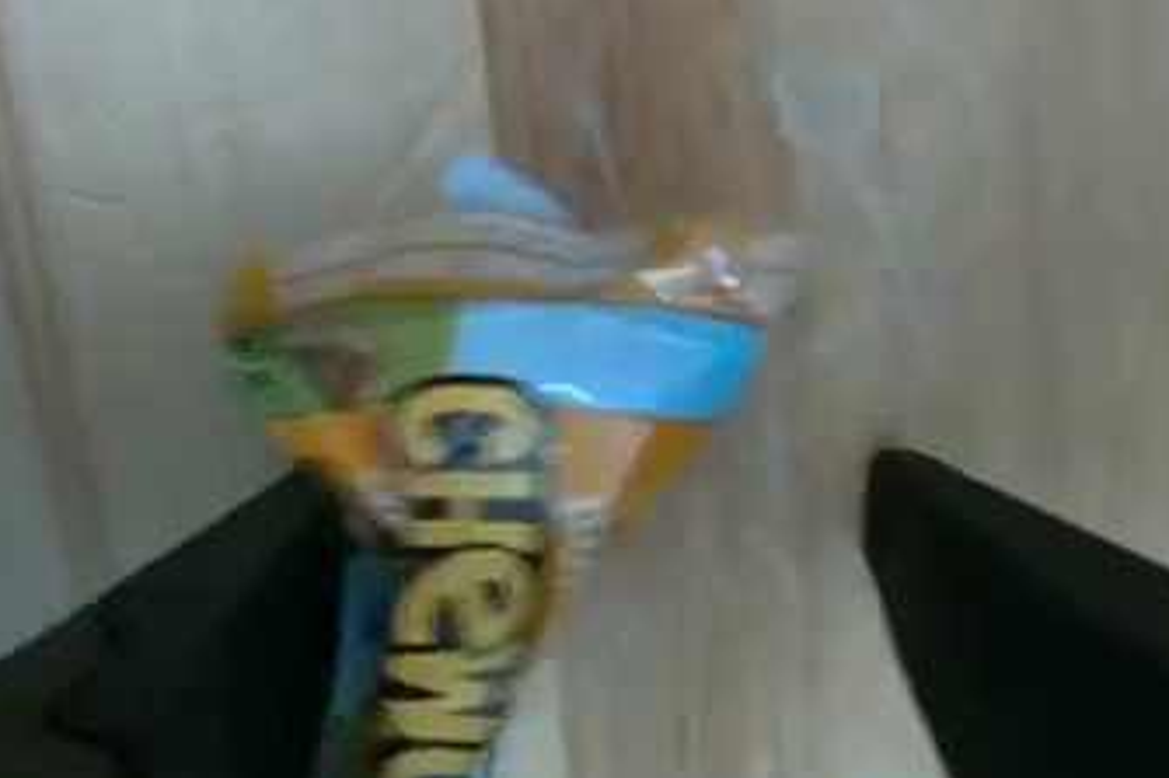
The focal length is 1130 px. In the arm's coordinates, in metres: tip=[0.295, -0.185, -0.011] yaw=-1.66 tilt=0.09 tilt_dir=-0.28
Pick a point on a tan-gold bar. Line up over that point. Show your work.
Tan-gold bar: at (472, 409)
Going straight down, the gripper lands at: (602, 492)
Error right in the image: about -0.011 m
Error up in the image: about 0.016 m
Image right, in the arm's axes = (cos(yaw), sin(yaw)) = (cos(-1.66), sin(-1.66)) = (-0.089, -0.996)
Image up, in the arm's axes = (-sin(yaw), cos(yaw)) = (0.996, -0.089)
Move = error right * image right + error up * image up = -0.011 * (-0.089, -0.996) + 0.016 * (0.996, -0.089) = (0.017, 0.010) m
New position = tip + move = (0.295, -0.185) + (0.017, 0.010) = (0.312, -0.175) m
Length of the move = sqrt(0.017^2 + 0.010^2) = 0.01972 m
Lined up to begin with (within 0.02 m)? 0.01972 < 0.02, so yes
